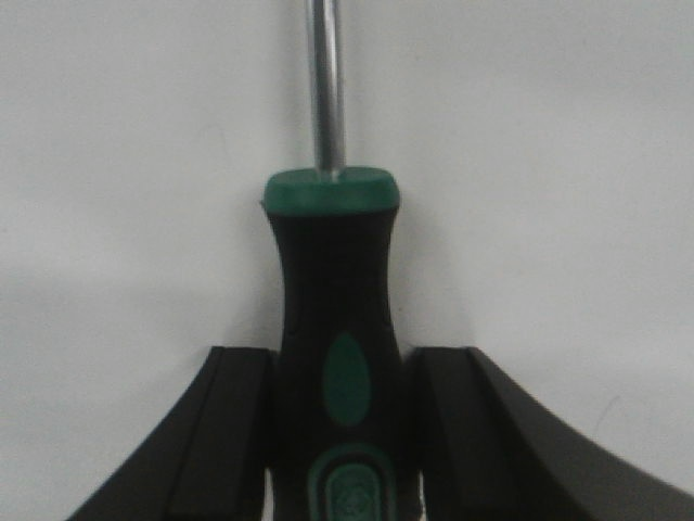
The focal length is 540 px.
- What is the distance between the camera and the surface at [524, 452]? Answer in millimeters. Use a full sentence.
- The surface at [524, 452] has a depth from the camera of 75 millimeters.
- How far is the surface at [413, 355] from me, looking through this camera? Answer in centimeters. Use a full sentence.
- In camera coordinates, the surface at [413, 355] has a depth of 11.4 centimeters.
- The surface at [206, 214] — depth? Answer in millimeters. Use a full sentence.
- The surface at [206, 214] appears at a camera distance of 111 millimeters.
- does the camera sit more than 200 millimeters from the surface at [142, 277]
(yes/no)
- no
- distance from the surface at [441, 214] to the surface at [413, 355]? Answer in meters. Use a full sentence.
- In the real scene, the surface at [441, 214] and the surface at [413, 355] are separated by 0.031 meters, point to point.
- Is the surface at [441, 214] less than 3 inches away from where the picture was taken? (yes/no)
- no
